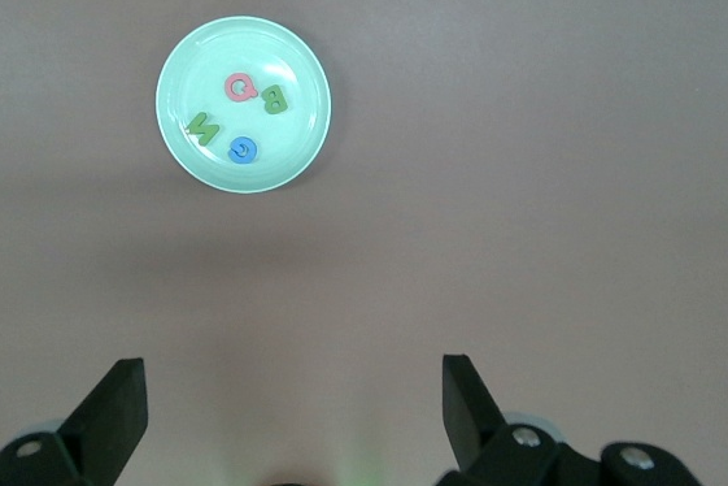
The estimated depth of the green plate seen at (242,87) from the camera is 59 cm.
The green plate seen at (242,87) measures 20 cm across.
